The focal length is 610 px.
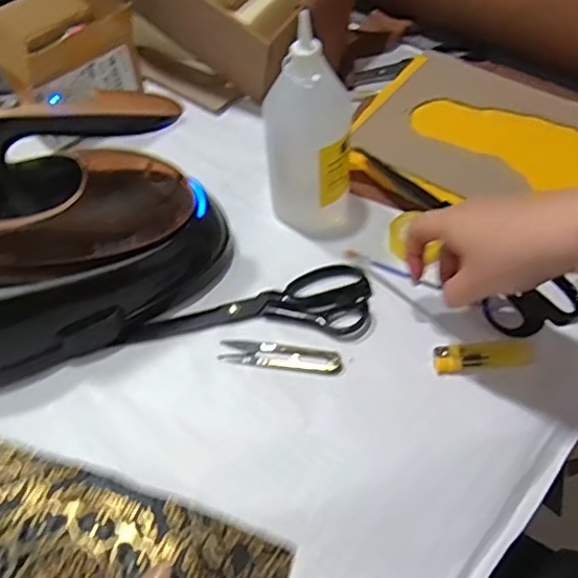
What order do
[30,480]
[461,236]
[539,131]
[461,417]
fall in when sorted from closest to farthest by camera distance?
[30,480]
[461,236]
[461,417]
[539,131]

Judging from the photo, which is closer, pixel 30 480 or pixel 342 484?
pixel 30 480

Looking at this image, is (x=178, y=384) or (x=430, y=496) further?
(x=178, y=384)

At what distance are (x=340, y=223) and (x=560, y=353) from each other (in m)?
0.23

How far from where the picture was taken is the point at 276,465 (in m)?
0.45

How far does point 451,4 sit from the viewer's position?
2.502 ft

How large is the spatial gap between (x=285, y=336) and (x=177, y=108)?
0.21m

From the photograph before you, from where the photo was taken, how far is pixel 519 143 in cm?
63.9

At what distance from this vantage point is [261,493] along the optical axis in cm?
43.9

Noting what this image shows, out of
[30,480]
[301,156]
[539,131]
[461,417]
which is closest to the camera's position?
[30,480]

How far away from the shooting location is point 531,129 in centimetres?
64.0

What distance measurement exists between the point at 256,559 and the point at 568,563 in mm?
389

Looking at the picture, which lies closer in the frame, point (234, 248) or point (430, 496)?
point (430, 496)

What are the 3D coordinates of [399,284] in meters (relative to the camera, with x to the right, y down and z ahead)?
(0.099, -0.003, 0.547)

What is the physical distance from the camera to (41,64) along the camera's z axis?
2.119 feet

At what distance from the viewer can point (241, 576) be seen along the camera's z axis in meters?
0.16

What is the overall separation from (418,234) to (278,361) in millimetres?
153

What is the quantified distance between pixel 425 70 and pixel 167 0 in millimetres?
296

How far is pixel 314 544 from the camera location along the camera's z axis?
41.7 centimetres

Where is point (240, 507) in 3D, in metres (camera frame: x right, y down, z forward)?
(-0.035, 0.157, 0.432)

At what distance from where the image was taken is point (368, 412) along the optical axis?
480 mm

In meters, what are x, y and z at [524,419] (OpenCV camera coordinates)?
(0.180, 0.101, 0.469)

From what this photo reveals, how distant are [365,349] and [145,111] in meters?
0.26
